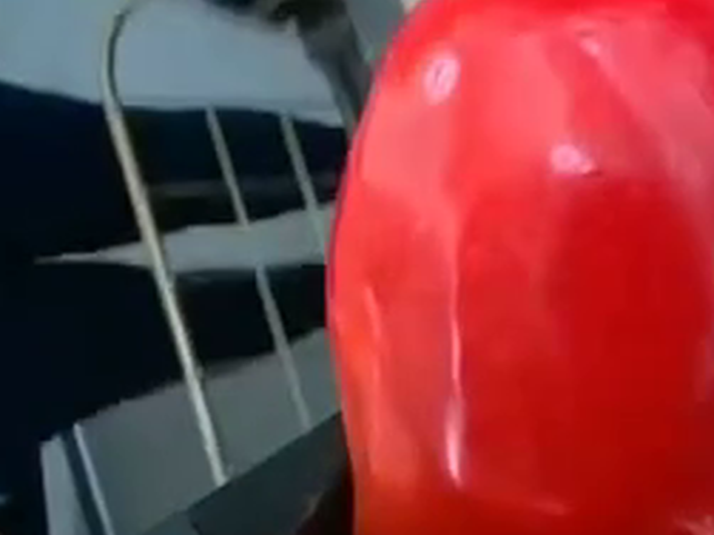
**Please report the distance between the lens and the red fruit at (x=658, y=334).**
61 mm

**How far away from the viewer does the spot at pixel (x=561, y=186) sit?**
64 mm

**Say how much deeper the spot at pixel (x=163, y=476) sits than the spot at pixel (x=456, y=468).**
1703 mm

**Estimate depth: the spot at pixel (x=672, y=416).**
61 mm

**Can you estimate how far the red fruit at (x=658, y=334) is from the spot at pixel (x=433, y=527)?**
22 mm

**Give the depth of the spot at pixel (x=598, y=505) relative to the camera.**
62 mm

**What's the z-distance of the spot at pixel (x=374, y=152) from the camera?**
75 mm

**How far are the spot at pixel (x=374, y=152) and the spot at pixel (x=456, y=468) from each other?**
26 mm

